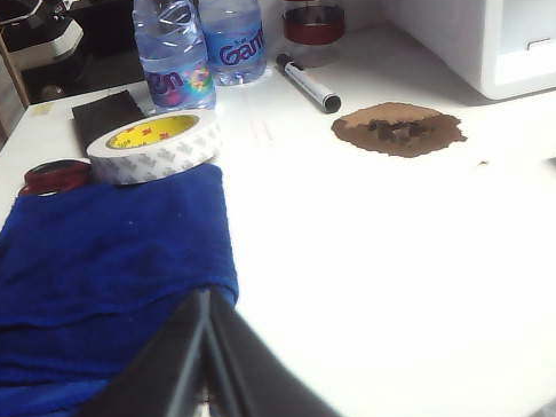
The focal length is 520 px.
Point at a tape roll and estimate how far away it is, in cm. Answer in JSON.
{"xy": [153, 146], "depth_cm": 41.6}
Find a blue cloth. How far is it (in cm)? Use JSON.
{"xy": [79, 290], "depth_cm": 32.9}
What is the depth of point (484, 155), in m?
0.376
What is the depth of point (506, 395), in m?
0.232
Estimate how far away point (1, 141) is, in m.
2.202
